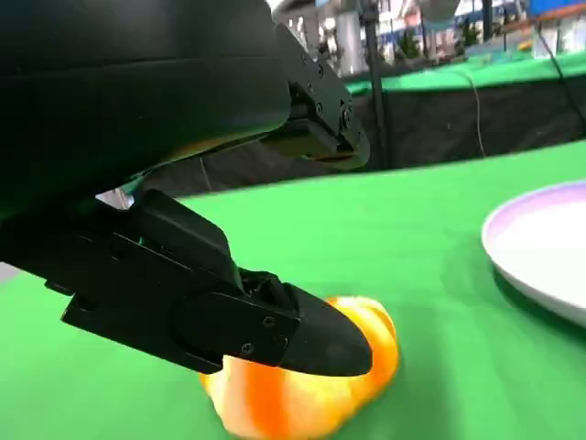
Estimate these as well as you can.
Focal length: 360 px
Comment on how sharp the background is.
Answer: Blurry and out of focus
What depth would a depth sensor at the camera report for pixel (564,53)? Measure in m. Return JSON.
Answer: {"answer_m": 0.824}
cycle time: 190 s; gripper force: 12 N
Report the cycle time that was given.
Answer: The cycle time is 190 s.
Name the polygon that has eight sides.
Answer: An octagon
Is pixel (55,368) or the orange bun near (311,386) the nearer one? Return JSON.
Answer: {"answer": "orange bun near (311,386)"}
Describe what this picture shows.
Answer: A black robotic gripper is held over a rounded orange and cream item on a green surface, with part of a pale round dish at the right and a cluttered background.
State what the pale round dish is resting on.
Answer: The pale round dish is on the green surface.
